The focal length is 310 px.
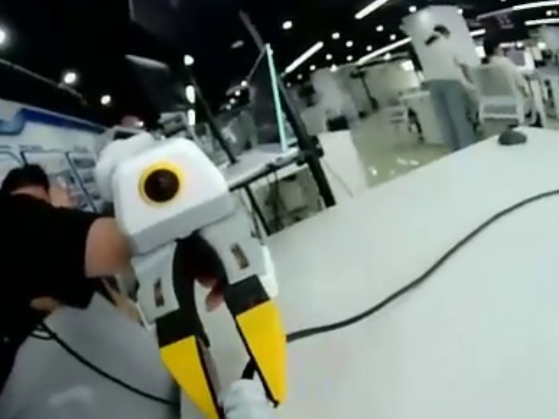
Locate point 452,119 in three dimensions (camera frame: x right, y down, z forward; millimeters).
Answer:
(2019, -1140, 3060)

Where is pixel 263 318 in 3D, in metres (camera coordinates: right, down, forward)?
(-0.008, 0.061, 0.163)

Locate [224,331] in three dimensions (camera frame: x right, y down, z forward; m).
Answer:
(-0.073, 0.165, 0.386)

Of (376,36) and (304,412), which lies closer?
(304,412)

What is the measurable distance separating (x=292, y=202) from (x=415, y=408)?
8.196 feet

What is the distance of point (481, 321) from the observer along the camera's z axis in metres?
0.23

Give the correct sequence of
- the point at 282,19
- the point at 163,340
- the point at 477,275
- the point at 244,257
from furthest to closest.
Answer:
the point at 282,19, the point at 477,275, the point at 244,257, the point at 163,340

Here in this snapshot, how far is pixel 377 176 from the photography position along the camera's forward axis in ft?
11.06

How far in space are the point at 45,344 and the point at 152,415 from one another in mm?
137

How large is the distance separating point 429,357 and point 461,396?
0.05 meters

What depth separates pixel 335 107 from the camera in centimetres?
526.0

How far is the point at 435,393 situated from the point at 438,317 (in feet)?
0.31

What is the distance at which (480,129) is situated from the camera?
108.56 inches

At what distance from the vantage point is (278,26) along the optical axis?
164.74 inches

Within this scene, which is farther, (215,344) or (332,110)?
(332,110)

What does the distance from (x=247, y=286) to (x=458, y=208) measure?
1.425 ft

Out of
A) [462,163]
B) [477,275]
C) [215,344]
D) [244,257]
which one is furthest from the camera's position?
[462,163]

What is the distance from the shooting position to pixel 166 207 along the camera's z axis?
0.545ft

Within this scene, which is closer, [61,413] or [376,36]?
[61,413]

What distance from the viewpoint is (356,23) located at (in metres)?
4.58

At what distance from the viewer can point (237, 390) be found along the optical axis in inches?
4.13

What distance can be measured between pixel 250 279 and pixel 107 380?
21.1 cm

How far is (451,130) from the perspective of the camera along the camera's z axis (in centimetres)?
315.9
